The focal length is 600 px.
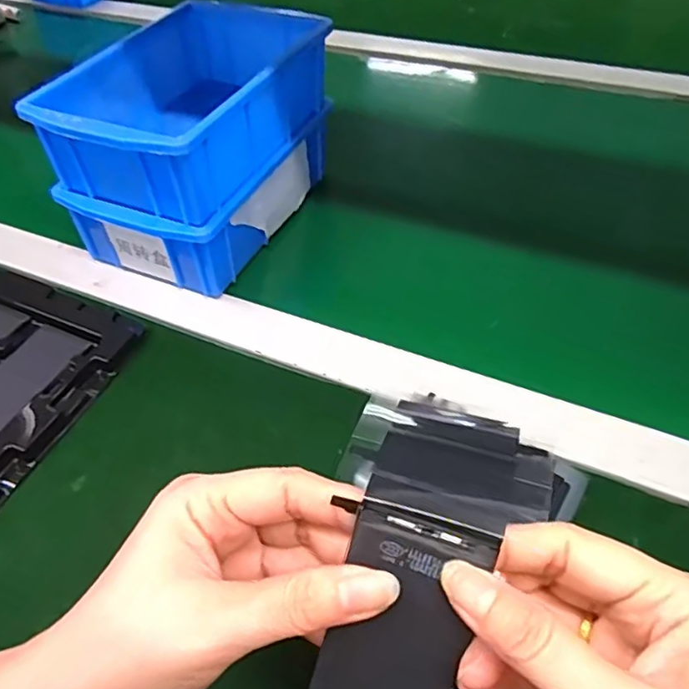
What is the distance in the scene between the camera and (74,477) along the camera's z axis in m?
0.347

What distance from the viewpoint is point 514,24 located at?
74.0 centimetres

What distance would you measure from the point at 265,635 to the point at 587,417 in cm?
30.5

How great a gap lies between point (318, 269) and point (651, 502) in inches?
12.47

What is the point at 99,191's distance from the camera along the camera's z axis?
16.35 inches

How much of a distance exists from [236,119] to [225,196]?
4.8cm

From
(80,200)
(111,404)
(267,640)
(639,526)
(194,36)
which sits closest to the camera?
(267,640)

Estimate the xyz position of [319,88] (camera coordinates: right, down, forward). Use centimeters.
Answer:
(-2.1, -20.0, 47.8)

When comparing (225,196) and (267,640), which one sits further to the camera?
(225,196)

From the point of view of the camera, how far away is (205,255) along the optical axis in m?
0.411

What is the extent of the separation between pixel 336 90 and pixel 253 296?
0.763ft

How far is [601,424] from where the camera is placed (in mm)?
411

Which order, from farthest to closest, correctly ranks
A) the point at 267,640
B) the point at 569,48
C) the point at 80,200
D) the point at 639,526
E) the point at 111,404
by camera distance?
the point at 569,48
the point at 80,200
the point at 111,404
the point at 639,526
the point at 267,640

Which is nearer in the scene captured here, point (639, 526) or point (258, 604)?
point (258, 604)

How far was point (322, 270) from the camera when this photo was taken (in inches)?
21.20

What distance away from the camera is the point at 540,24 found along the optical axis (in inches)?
28.85

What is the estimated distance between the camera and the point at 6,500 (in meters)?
0.329

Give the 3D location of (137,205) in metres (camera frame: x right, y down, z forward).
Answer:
(-0.142, -0.095, 0.406)

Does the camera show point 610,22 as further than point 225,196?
Yes

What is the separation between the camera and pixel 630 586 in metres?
0.179

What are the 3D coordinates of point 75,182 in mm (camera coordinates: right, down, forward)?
(-187, -112, 411)

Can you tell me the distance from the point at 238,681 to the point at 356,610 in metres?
0.115

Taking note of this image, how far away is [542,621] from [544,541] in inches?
1.15
